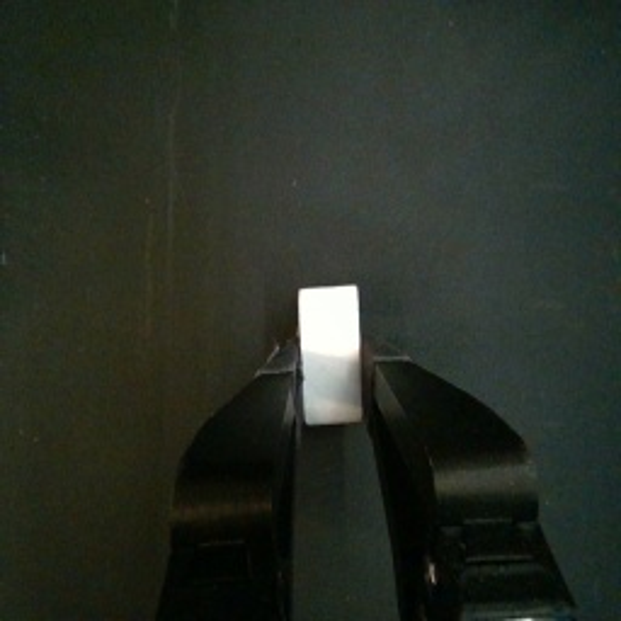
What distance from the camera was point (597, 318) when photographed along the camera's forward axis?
167mm

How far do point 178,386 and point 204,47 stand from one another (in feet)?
0.379

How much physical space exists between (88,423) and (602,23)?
267mm

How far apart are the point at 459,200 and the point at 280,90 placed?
0.088 meters

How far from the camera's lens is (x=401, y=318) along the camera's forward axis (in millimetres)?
167

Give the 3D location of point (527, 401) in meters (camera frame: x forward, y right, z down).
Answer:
(0.166, 0.094, 0.031)

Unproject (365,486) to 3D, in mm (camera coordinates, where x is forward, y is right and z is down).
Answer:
(166, 23, 58)

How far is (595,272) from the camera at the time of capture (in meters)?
0.167

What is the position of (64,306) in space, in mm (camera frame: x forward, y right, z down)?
(172, -113, -1)

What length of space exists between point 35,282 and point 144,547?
10.3cm

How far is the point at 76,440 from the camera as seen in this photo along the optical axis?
17.0 cm

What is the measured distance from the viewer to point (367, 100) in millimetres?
170

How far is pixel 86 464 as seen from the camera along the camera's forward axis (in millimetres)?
169

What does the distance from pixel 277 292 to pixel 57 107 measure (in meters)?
0.122

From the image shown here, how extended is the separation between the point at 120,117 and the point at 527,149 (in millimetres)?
184

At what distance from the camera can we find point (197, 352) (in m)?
0.169

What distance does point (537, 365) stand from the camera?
6.55 inches

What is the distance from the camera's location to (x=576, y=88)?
0.555ft
